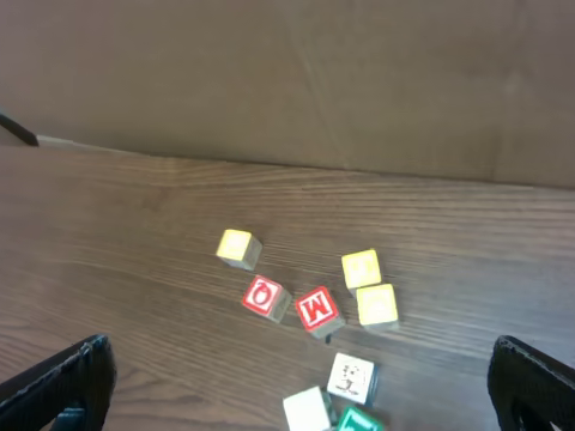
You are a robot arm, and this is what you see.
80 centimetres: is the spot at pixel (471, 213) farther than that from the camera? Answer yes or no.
no
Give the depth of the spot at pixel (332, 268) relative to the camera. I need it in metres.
0.371 metres
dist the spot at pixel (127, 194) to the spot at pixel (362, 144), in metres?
0.331 metres
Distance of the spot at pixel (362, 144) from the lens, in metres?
0.358 metres
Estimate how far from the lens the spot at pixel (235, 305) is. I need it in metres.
0.389 metres
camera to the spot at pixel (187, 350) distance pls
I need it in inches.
15.2 inches
